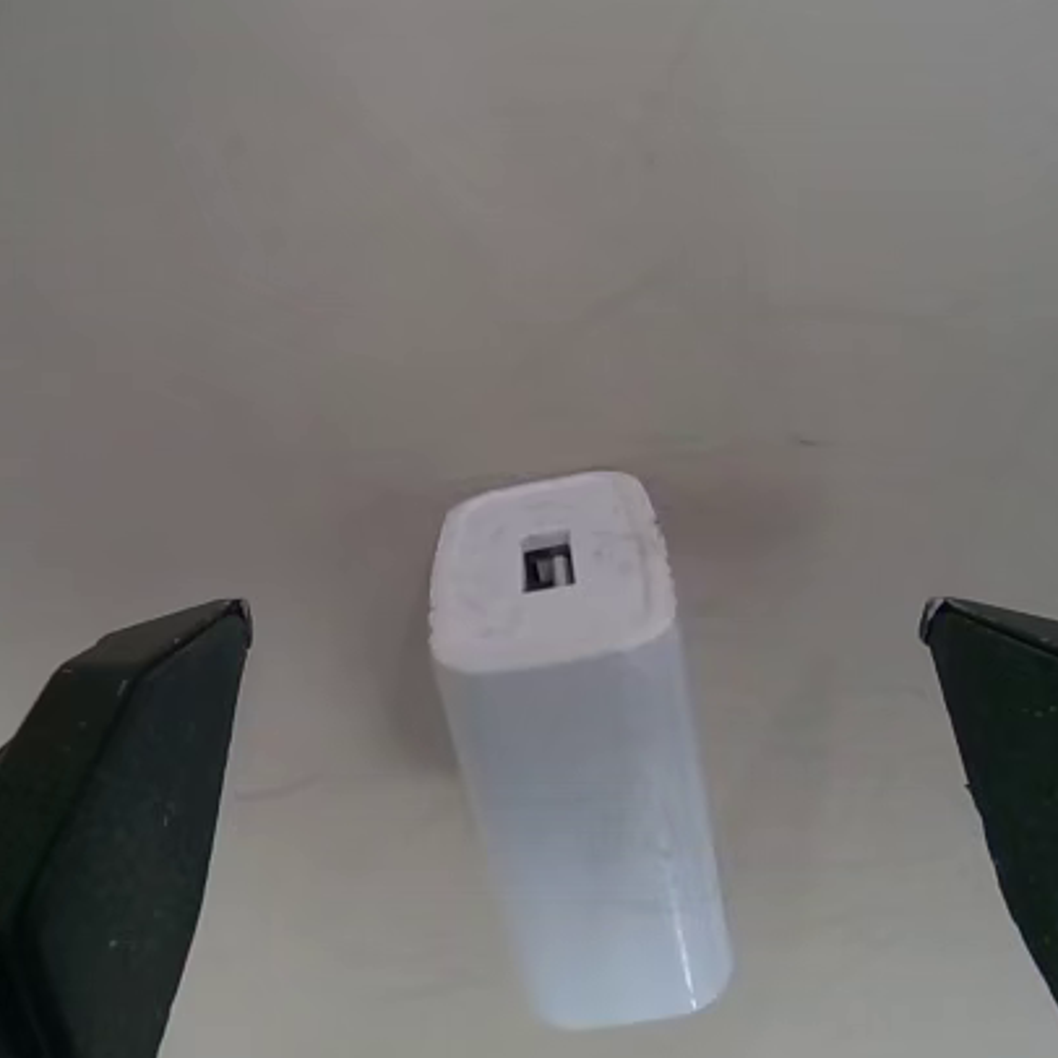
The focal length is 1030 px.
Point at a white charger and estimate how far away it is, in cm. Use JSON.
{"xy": [571, 741], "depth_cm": 9.5}
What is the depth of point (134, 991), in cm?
7.2
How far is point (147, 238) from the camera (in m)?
0.10
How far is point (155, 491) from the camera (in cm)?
11.4
